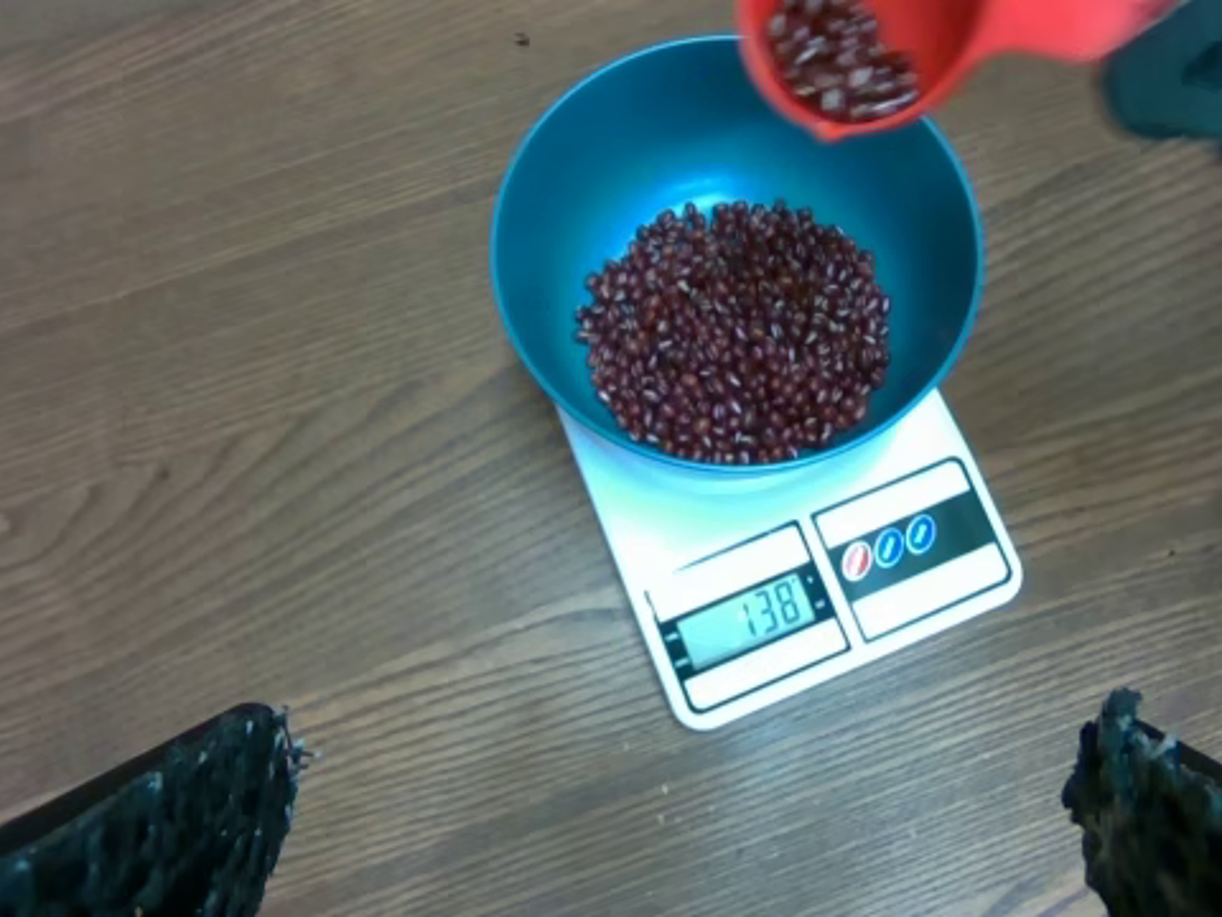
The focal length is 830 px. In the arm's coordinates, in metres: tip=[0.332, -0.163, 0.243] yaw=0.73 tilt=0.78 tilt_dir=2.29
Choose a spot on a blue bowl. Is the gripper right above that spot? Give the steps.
Blue bowl: pixel (660, 136)
Spot straight below the gripper: (684, 741)
Error right in the image ~ -0.013 m
Error up in the image ~ 0.229 m
Image right, in the arm's axes = (cos(yaw), sin(yaw)) = (cos(0.73), sin(0.73)) = (0.745, 0.667)
Image up, in the arm's axes = (-sin(yaw), cos(yaw)) = (-0.667, 0.745)
Move = error right * image right + error up * image up = -0.013 * (0.745, 0.667) + 0.229 * (-0.667, 0.745) = (-0.162, 0.162) m
New position = tip + move = (0.332, -0.163) + (-0.162, 0.162) = (0.170, -0.001) m
Distance to move = sqrt((-0.162)**2 + 0.162**2) = 0.229 m
Lined up (within 0.02 m)? 0.229 >= 0.02, so no
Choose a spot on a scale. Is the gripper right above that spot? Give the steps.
Scale: pixel (803, 569)
Spot straight below the gripper: (684, 741)
Error right in the image ~ 0.047 m
Error up in the image ~ 0.066 m
Image right, in the arm's axes = (cos(yaw), sin(yaw)) = (cos(0.73), sin(0.73)) = (0.745, 0.667)
Image up, in the arm's axes = (-sin(yaw), cos(yaw)) = (-0.667, 0.745)
Move = error right * image right + error up * image up = 0.047 * (0.745, 0.667) + 0.066 * (-0.667, 0.745) = (-0.009, 0.081) m
New position = tip + move = (0.332, -0.163) + (-0.009, 0.081) = (0.323, -0.082) m
Distance to move = sqrt((-0.009)**2 + 0.081**2) = 0.081 m
Lined up (within 0.02 m)? 0.081 >= 0.02, so no
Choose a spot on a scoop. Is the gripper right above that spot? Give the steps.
Scoop: pixel (933, 42)
Spot straight below the gripper: (684, 741)
Error right in the image ~ 0.057 m
Error up in the image ~ 0.160 m
Image right, in the arm's axes = (cos(yaw), sin(yaw)) = (cos(0.73), sin(0.73)) = (0.745, 0.667)
Image up, in the arm's axes = (-sin(yaw), cos(yaw)) = (-0.667, 0.745)
Move = error right * image right + error up * image up = 0.057 * (0.745, 0.667) + 0.160 * (-0.667, 0.745) = (-0.064, 0.157) m
New position = tip + move = (0.332, -0.163) + (-0.064, 0.157) = (0.268, -0.006) m
Distance to move = sqrt((-0.064)**2 + 0.157**2) = 0.170 m
Lined up (within 0.02 m)? 0.170 >= 0.02, so no
